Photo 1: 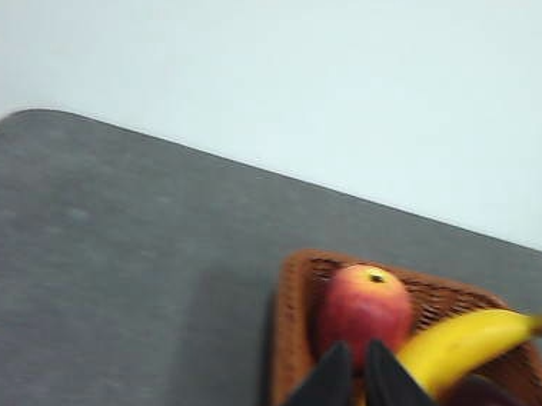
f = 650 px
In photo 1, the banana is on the right.
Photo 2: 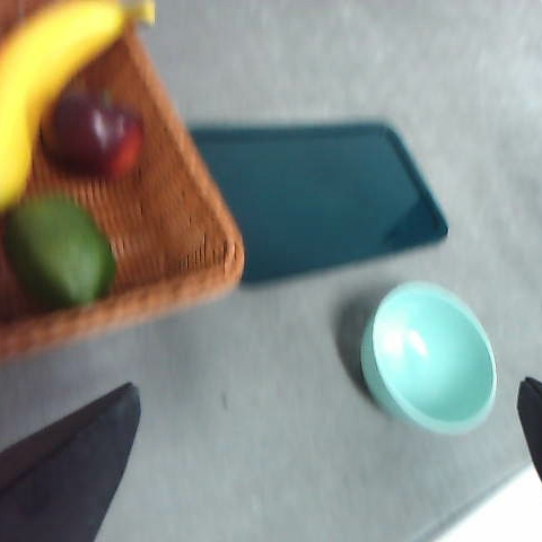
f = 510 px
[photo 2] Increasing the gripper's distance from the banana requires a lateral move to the right.
